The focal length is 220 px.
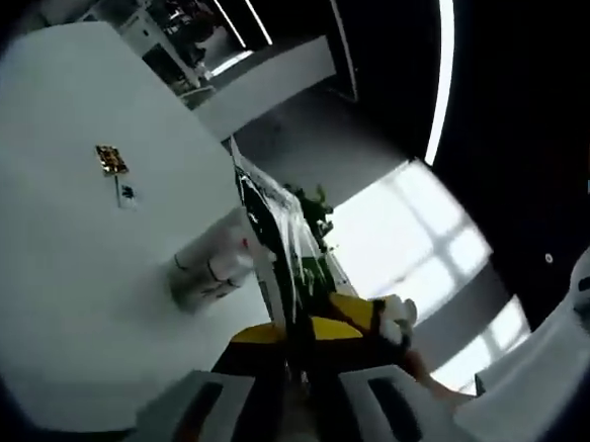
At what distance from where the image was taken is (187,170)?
1.806ft

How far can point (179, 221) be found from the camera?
38.4 cm

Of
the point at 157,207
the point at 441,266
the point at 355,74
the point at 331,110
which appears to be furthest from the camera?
the point at 331,110

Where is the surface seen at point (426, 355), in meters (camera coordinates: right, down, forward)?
(1.488, 1.510, 1.715)

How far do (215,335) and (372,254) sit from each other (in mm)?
2360

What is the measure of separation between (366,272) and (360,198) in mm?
951

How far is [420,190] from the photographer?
2443mm

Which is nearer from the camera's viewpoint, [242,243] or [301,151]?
[242,243]

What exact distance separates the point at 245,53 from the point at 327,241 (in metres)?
4.848

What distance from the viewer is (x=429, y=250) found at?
215.5 cm

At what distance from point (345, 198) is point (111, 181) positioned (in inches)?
105.56

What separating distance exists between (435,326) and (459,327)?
0.346 meters

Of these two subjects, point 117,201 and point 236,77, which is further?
point 236,77

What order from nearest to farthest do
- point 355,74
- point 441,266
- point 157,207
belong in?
point 157,207, point 441,266, point 355,74

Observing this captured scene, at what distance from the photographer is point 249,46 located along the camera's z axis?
3.906 m

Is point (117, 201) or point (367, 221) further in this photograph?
point (367, 221)

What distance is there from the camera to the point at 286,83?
2.636m

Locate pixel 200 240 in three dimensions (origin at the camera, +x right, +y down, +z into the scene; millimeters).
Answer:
(-122, 25, 260)

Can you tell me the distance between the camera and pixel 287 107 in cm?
352.7

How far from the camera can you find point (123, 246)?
214 mm

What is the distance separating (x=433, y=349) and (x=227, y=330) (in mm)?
2523

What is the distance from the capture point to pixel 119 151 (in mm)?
283

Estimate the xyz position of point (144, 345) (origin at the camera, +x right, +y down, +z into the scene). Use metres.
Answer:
(-0.163, 0.136, 0.160)
